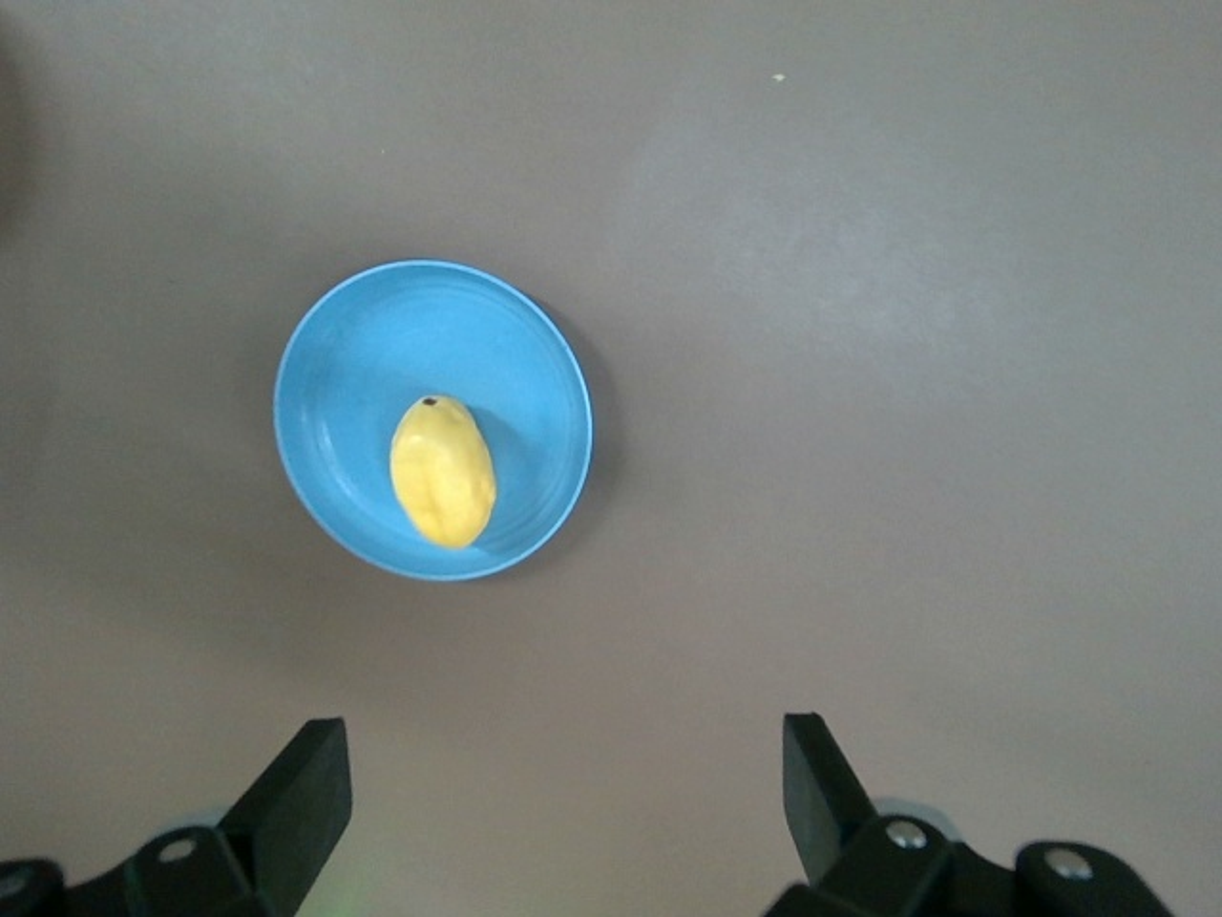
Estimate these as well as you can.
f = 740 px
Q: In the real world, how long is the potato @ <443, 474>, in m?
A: Maybe 0.088 metres.
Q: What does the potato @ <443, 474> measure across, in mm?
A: It measures about 56 millimetres.
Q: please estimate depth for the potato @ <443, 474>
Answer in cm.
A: Close to 41.4 centimetres.
